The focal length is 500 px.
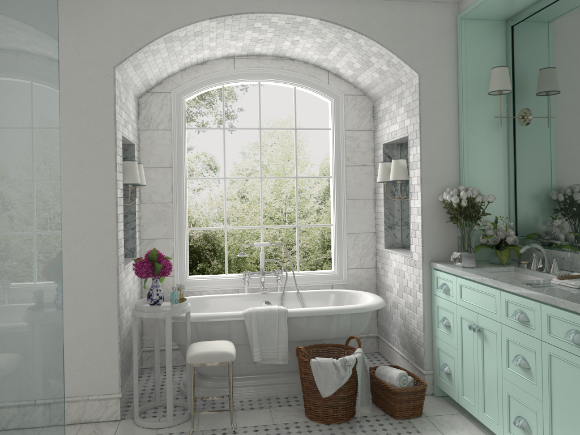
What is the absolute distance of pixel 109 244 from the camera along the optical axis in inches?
153

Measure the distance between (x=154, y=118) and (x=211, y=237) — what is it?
538 centimetres

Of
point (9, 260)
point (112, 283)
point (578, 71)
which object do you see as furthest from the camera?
point (112, 283)

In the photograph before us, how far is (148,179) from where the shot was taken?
5117 millimetres

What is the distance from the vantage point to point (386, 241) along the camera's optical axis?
5205mm

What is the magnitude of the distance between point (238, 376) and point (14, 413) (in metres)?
2.55

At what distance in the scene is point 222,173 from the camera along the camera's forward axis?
10.3m

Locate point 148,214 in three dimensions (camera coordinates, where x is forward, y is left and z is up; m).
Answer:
(5.11, 1.45, -0.19)

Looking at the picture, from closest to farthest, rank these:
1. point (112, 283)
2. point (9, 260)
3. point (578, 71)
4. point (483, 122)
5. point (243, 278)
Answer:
1. point (9, 260)
2. point (578, 71)
3. point (112, 283)
4. point (483, 122)
5. point (243, 278)

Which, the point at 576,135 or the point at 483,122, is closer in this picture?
the point at 576,135

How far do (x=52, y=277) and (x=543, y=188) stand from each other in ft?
11.5

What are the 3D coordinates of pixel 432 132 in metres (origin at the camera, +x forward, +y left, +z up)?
(4.31, -1.22, 0.55)

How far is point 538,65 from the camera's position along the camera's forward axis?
3.95 m

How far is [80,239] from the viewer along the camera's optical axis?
12.7 feet

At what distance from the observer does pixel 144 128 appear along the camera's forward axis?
512 centimetres

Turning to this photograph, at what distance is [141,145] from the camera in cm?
511

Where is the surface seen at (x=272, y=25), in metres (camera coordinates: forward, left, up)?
(4.39, 0.15, 1.49)

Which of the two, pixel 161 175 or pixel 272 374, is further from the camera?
pixel 161 175

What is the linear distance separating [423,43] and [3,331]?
374cm

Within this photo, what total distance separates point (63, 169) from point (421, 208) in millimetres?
2917

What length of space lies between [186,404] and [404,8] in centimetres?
378

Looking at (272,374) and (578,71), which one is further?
(272,374)

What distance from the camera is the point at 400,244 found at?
523cm
